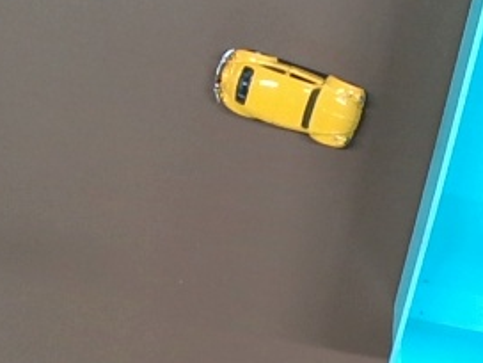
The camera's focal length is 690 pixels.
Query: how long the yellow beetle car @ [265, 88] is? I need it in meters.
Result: 0.111 meters
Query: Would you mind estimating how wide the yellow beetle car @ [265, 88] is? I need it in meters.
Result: 0.044 meters
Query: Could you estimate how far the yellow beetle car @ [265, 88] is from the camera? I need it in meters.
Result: 0.491 meters
